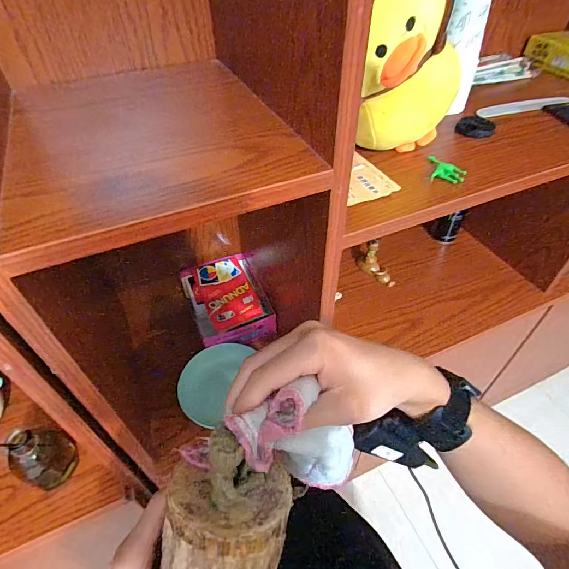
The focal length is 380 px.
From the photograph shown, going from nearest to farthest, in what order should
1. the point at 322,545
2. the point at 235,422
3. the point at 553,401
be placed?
the point at 235,422 < the point at 322,545 < the point at 553,401

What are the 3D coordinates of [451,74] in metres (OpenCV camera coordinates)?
(0.177, -0.223, 0.400)

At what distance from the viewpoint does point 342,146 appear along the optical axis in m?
0.291

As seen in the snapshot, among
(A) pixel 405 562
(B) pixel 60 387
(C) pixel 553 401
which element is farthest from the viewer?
(C) pixel 553 401

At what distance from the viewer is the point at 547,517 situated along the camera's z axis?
26.4cm

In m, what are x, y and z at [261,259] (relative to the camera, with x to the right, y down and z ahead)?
(-0.045, -0.050, 0.736)

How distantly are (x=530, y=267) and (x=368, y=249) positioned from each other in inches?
12.73

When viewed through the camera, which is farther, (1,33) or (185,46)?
(185,46)

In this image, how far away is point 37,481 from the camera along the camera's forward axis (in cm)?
50.7

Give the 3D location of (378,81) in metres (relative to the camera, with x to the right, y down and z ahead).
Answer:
(0.088, -0.190, 0.352)

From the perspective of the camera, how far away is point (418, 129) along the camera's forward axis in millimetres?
448

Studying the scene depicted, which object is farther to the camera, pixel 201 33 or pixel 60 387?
pixel 201 33

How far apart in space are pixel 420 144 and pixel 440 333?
0.357m

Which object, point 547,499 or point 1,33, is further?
point 1,33

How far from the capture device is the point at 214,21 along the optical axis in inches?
18.22

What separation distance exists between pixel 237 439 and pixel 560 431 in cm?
142.3

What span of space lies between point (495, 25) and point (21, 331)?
85.3 centimetres

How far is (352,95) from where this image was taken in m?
0.264

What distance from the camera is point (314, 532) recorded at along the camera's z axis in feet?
1.758

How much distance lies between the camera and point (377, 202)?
404 mm

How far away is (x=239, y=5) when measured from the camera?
0.456m

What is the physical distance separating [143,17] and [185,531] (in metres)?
0.510

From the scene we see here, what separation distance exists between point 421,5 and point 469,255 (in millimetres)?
623
